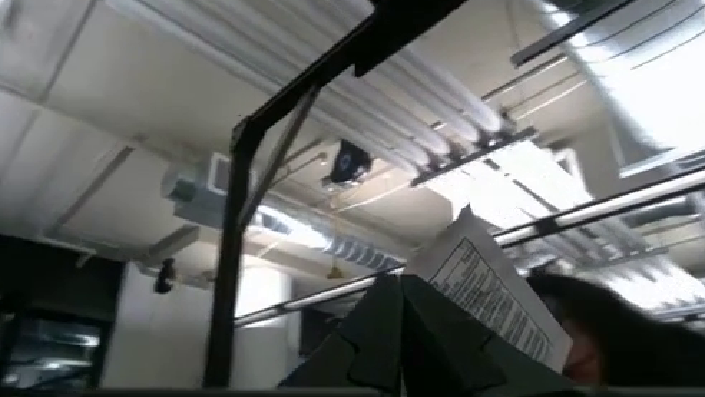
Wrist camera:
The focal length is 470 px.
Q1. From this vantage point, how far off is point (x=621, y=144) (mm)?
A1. around 2623 mm

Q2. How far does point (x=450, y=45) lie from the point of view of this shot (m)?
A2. around 2.353 m

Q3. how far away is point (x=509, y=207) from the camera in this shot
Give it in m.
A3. around 3.053 m

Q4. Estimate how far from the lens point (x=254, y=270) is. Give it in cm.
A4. around 477.5 cm

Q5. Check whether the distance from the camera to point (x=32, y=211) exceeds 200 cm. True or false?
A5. true

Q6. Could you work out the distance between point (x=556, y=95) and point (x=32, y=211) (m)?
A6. around 4.300 m

